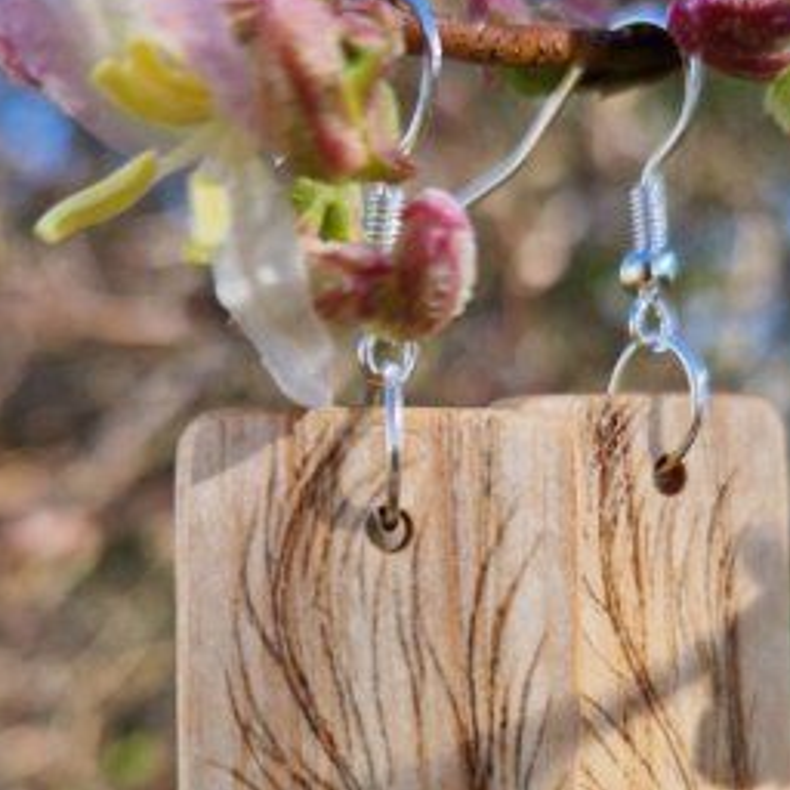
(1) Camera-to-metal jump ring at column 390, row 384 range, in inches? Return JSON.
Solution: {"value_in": 5}
